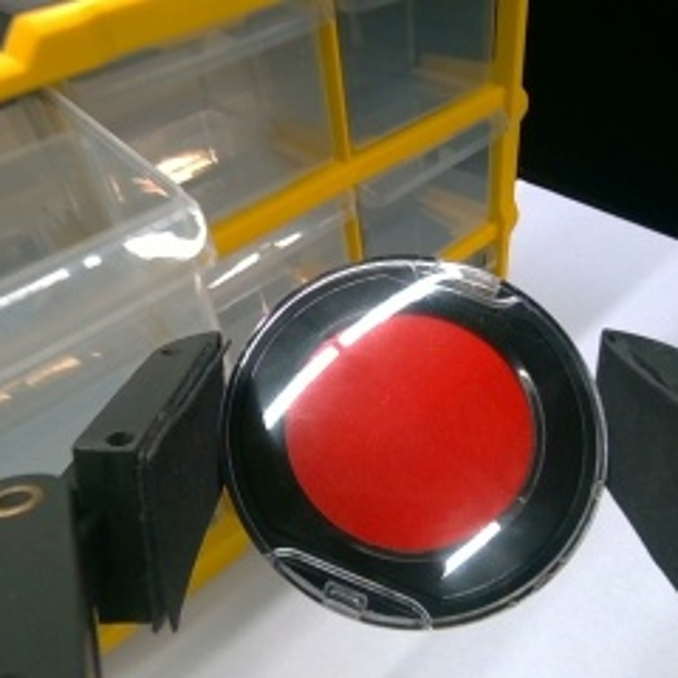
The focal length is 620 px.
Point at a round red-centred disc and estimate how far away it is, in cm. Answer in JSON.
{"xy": [408, 416], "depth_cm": 8.3}
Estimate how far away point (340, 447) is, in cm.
8.2
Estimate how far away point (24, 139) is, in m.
0.208
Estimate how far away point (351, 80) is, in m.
0.291
